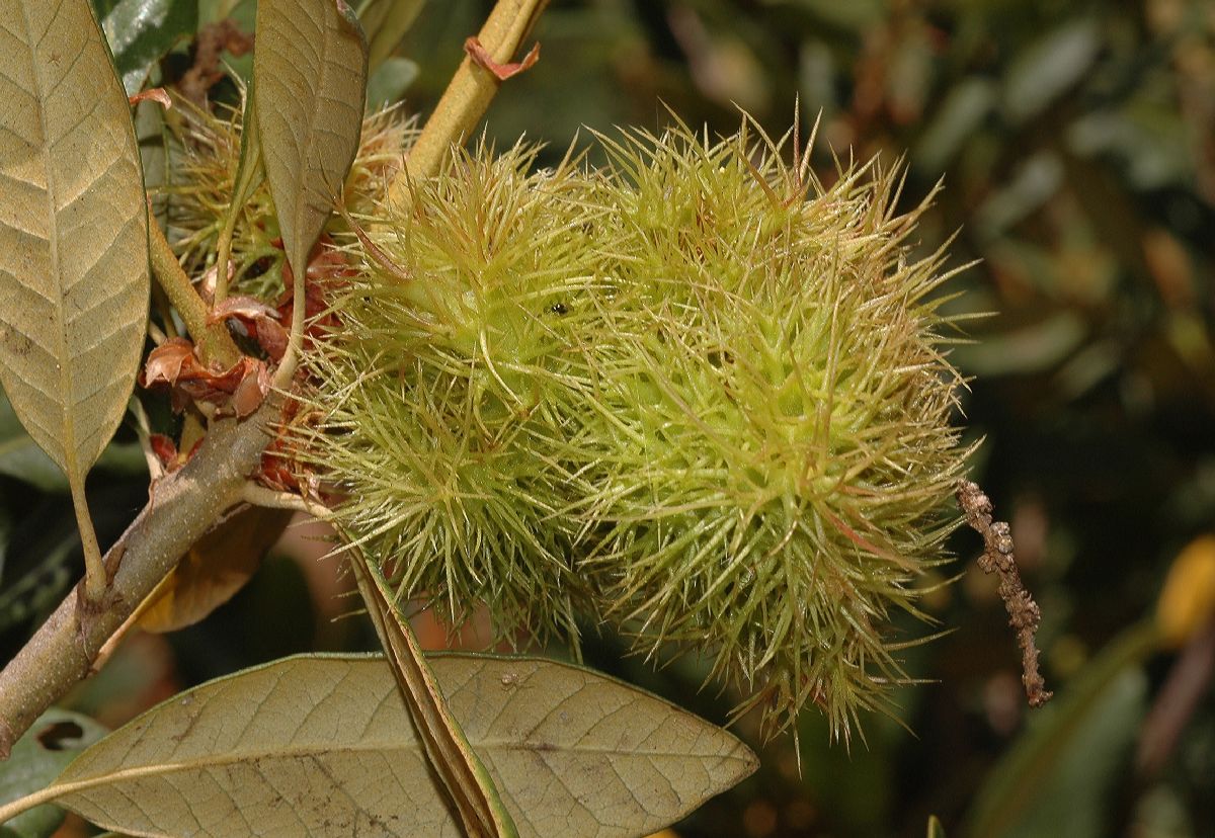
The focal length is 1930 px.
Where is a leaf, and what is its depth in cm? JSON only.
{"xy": [378, 757], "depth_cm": 18.4}
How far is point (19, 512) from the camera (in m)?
0.23
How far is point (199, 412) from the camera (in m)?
0.19
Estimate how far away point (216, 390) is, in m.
0.19
